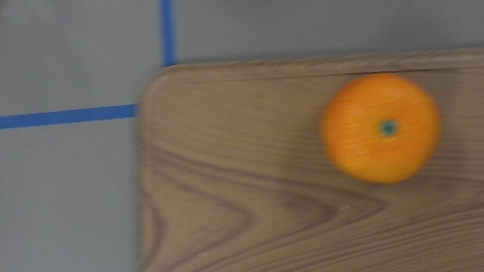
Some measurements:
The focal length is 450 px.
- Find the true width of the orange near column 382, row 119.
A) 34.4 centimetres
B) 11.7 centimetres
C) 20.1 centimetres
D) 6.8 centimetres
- D
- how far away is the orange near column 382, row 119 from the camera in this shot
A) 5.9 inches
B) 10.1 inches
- B
